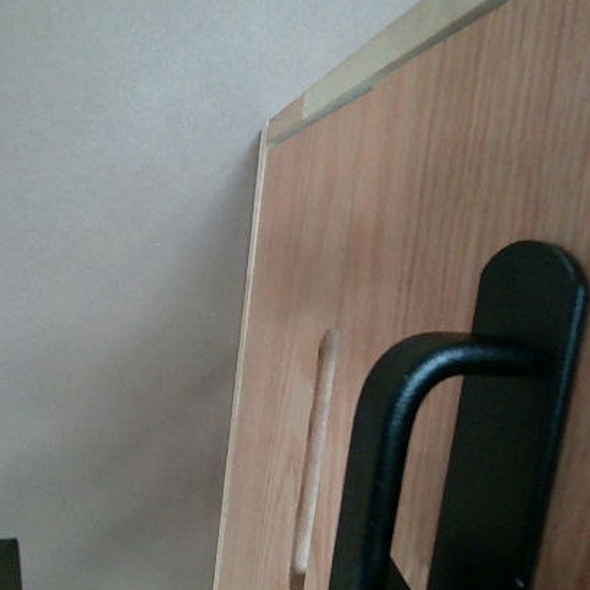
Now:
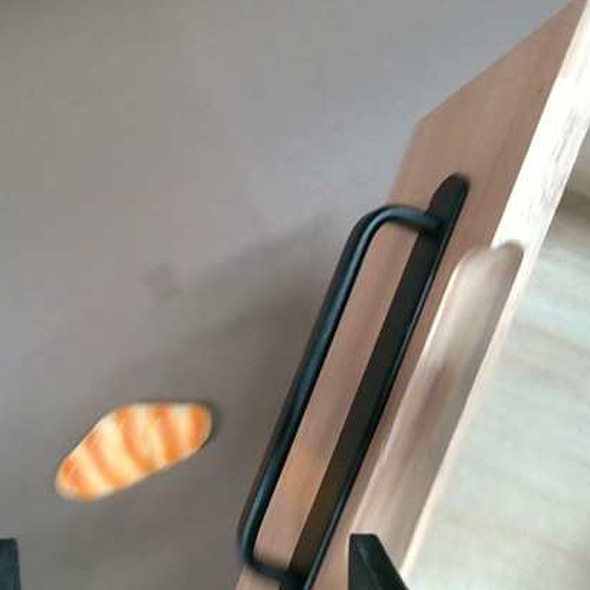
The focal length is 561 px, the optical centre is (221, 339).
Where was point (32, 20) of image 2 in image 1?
out of view
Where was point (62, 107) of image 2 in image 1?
out of view
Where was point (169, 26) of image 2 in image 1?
out of view
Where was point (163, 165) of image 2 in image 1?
out of view
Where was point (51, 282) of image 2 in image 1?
out of view
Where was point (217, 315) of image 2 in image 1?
out of view
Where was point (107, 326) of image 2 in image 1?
out of view
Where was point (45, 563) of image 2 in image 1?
out of view
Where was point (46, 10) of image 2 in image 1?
out of view
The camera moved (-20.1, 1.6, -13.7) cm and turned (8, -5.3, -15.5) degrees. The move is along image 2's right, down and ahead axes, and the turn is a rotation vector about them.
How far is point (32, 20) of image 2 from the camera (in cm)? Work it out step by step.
Same point in image 1: out of view, so can't triangulate
Estimated depth ≈ 44.4 cm
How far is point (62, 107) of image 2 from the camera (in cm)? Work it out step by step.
Same point in image 1: out of view, so can't triangulate
Estimated depth ≈ 45.2 cm
